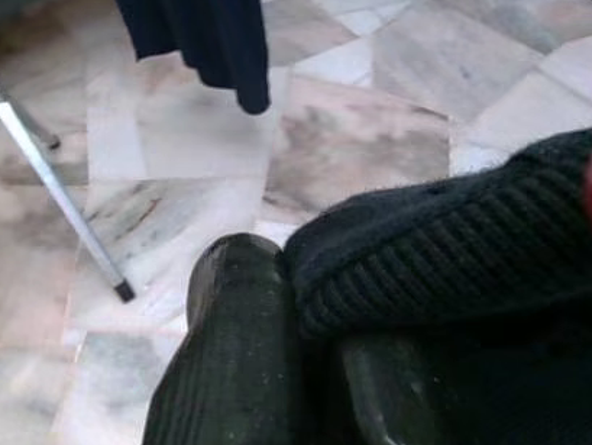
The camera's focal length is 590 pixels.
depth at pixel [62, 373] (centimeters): 80
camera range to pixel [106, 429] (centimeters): 74
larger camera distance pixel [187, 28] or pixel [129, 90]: pixel [129, 90]
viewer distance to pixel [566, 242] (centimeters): 6
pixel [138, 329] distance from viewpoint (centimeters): 82
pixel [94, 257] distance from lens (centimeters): 82
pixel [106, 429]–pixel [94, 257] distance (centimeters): 24
